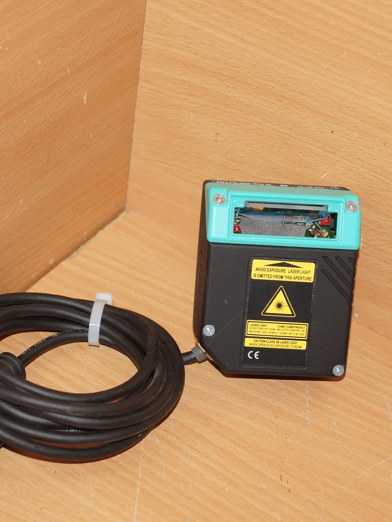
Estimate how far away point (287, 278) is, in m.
0.612
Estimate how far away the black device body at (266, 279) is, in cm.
62.9
